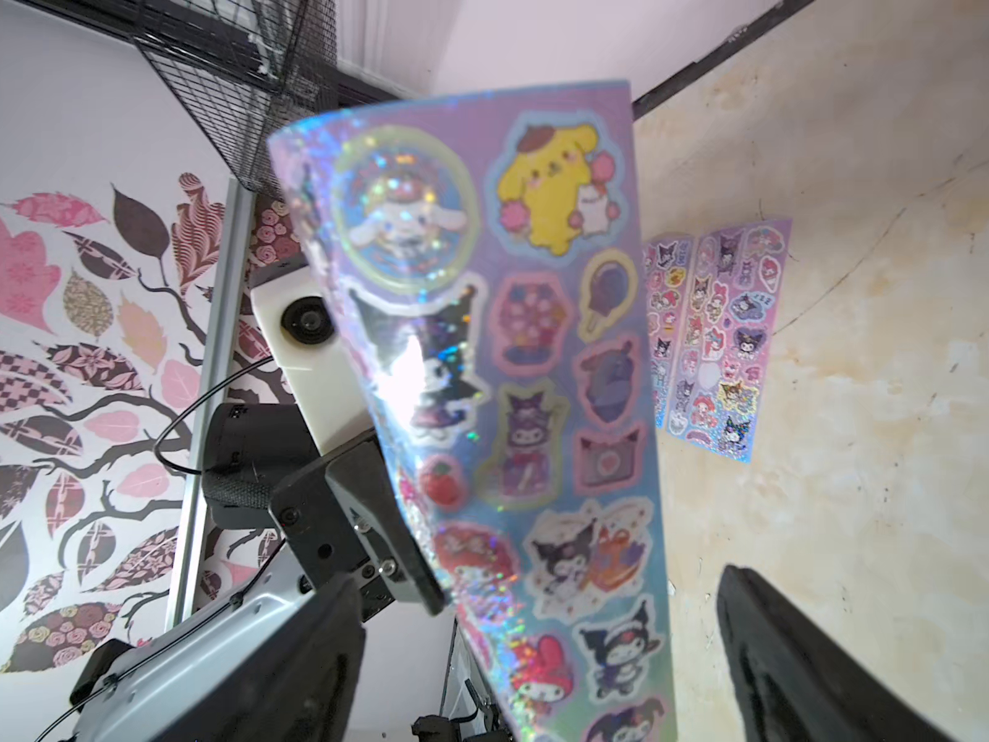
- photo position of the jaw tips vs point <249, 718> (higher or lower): higher
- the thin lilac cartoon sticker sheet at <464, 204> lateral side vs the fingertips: left
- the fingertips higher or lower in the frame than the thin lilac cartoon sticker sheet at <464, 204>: lower
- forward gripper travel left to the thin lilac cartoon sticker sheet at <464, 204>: 12 mm
